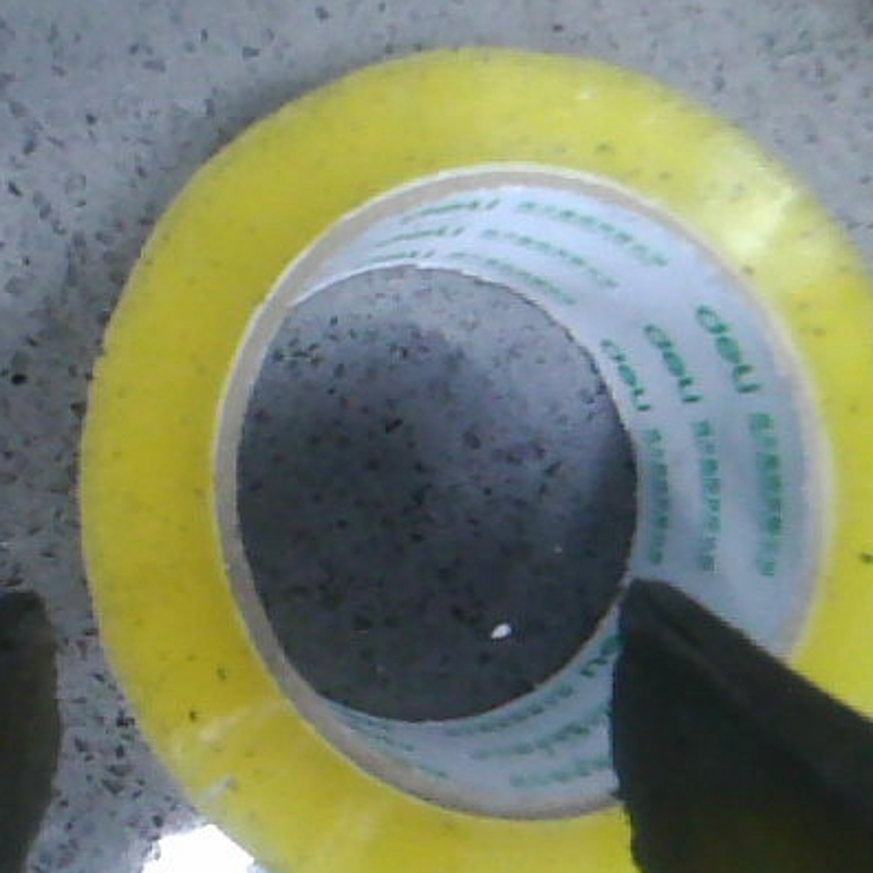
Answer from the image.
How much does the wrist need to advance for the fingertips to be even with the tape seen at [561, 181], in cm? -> 4.4 centimeters
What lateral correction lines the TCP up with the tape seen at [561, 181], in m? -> right 0.030 meters
